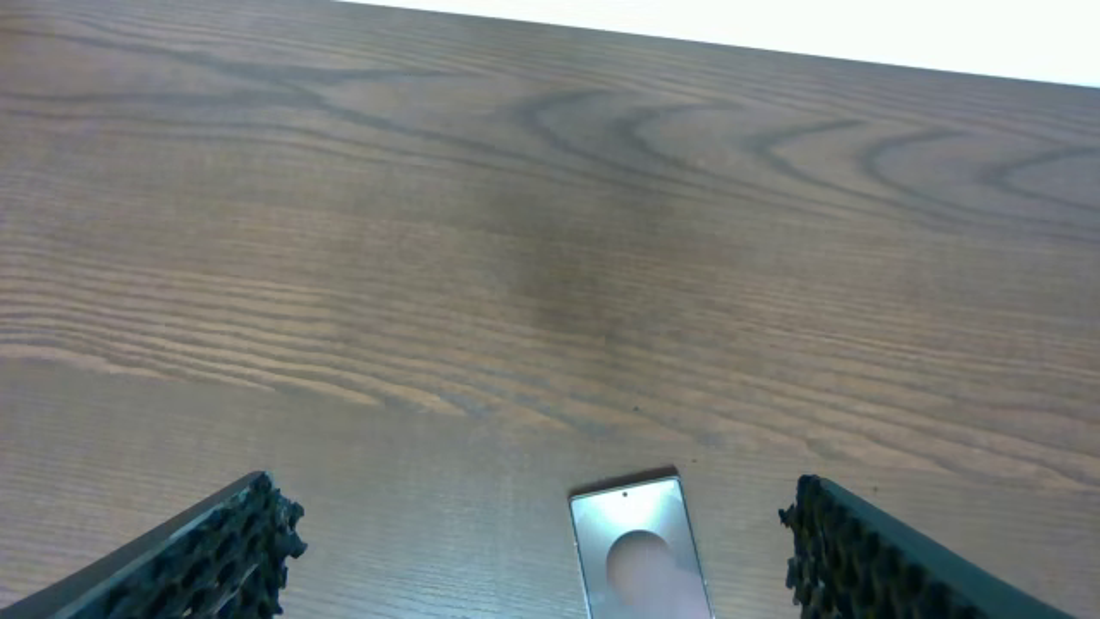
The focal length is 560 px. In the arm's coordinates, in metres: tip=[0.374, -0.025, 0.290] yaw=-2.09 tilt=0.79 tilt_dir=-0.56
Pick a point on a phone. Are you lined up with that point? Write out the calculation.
Phone: at (631, 525)
Spot straight below the gripper: (533, 504)
Error right in the picture: about 0.064 m
Error up in the picture: about -0.013 m
Picture right, in the arm's axes = (cos(yaw), sin(yaw)) = (cos(-2.09), sin(-2.09)) = (-0.496, -0.868)
Picture up, in the arm's axes = (-sin(yaw), cos(yaw)) = (0.868, -0.496)
Move = error right * picture right + error up * picture up = 0.064 * (-0.496, -0.868) + (-0.013) * (0.868, -0.496) = (-0.043, -0.049) m
Target = tip + move = (0.374, -0.025) + (-0.043, -0.049) = (0.331, -0.074) m
Length of the move = sqrt((-0.043)^2 + (-0.049)^2) = 0.065 m
Lined up (within 0.02 m)? 0.065 >= 0.02, so no
